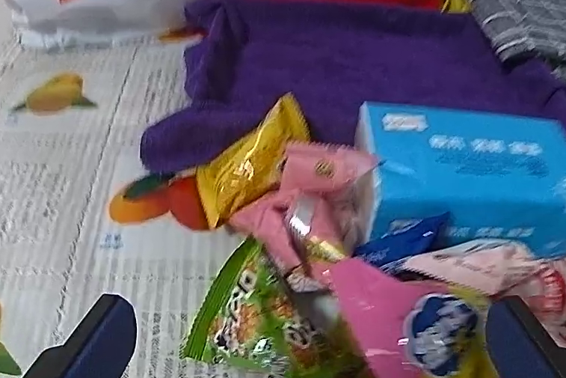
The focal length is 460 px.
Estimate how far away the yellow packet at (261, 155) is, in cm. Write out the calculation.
Actual size ≈ 8.6 cm
Edge pixels: (203, 206), (304, 119)
Size in the image = sqrt((304 - 203)^2 + (206 - 119)^2) = 133 px
Depth = focal length * actual size / size in the image = 460 * 8.6 / 133 = 29.7 cm
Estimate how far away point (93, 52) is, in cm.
43.3
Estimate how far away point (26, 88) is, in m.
0.38
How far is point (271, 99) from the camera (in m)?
0.39
